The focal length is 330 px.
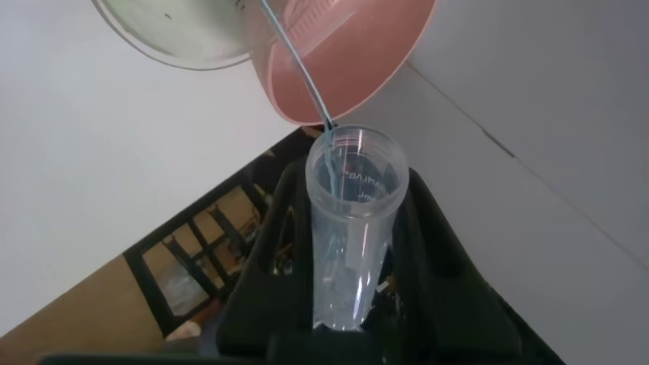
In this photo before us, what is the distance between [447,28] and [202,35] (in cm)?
24.7

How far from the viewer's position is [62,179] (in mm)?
251

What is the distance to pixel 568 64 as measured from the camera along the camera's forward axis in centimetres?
26.0

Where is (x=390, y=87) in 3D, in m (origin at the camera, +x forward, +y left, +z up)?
(0.491, -0.102, 0.147)

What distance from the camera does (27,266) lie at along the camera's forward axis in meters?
0.299

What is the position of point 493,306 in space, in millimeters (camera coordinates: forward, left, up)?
(72, -38, -27)

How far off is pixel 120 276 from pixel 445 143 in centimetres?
110.1

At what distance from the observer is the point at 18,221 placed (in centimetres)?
25.5

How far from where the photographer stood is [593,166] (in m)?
0.301

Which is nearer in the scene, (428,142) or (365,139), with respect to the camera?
(365,139)

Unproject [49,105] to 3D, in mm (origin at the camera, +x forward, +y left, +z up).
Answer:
(204, 171, 50)

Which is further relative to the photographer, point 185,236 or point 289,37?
point 185,236

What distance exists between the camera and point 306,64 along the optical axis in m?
0.294

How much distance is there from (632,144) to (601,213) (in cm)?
9.8

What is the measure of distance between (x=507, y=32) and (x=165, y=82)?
288mm

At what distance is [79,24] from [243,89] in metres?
0.135

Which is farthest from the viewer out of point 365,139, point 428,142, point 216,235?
point 216,235

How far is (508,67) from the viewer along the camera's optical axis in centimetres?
30.9

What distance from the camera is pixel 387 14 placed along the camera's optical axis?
0.895ft

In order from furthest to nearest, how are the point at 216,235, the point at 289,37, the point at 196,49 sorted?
the point at 216,235 > the point at 289,37 > the point at 196,49

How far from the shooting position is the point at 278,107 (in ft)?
0.753

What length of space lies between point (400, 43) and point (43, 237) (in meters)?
0.353
